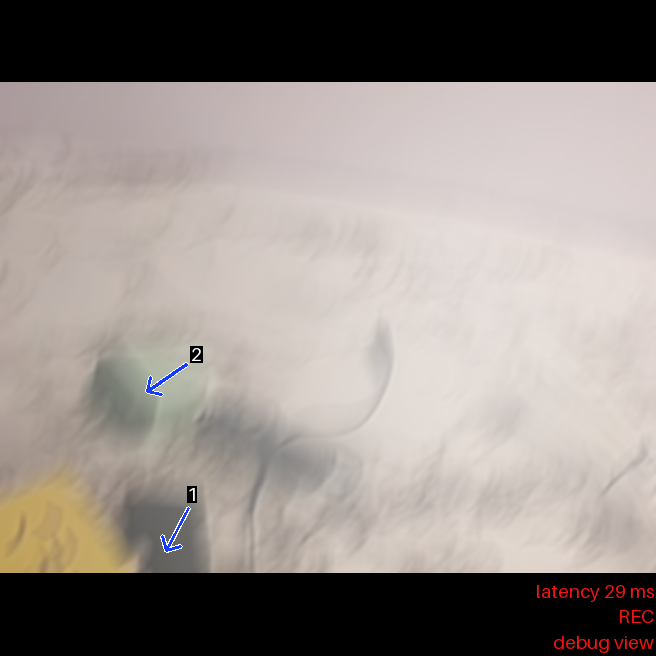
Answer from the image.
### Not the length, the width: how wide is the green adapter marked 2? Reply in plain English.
The true width of the green adapter marked 2 is 4.8 cm.

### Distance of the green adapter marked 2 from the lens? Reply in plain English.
The green adapter marked 2 appears at a camera distance of 42.7 cm.

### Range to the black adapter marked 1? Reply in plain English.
From the lens, the black adapter marked 1 is about 37.3 cm away.

